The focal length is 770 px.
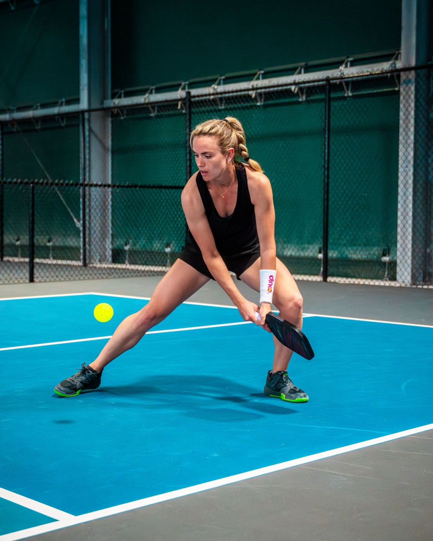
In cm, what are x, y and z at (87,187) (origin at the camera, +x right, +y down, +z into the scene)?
(-236, -152, 1397)

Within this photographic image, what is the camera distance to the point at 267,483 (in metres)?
2.63

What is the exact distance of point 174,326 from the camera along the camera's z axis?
257 inches

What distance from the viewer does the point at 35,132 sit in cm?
1583

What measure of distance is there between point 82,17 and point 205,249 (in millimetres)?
11481

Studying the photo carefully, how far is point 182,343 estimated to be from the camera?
5.67 m

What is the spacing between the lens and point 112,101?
1416 centimetres

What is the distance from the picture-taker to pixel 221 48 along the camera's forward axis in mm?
12617

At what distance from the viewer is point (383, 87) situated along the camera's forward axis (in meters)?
10.5

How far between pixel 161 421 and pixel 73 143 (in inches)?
476

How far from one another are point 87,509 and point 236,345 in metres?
3.23

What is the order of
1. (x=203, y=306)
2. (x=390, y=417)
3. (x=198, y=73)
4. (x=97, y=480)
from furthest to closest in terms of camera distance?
(x=198, y=73), (x=203, y=306), (x=390, y=417), (x=97, y=480)

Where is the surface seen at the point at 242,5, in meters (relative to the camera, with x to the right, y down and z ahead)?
(0.42, -4.23, 12.20)

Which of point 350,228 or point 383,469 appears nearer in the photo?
point 383,469

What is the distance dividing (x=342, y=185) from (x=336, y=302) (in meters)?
3.12

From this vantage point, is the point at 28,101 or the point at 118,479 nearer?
the point at 118,479

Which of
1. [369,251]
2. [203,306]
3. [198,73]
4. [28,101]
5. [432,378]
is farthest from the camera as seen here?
[28,101]

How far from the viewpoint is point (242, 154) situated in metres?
3.82

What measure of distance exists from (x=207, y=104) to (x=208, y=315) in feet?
20.9

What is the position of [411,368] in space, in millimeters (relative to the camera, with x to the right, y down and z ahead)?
(1209, 604, 4734)

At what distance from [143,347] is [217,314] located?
189 centimetres

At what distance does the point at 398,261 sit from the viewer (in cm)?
1030

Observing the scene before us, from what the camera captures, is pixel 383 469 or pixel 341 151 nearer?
pixel 383 469
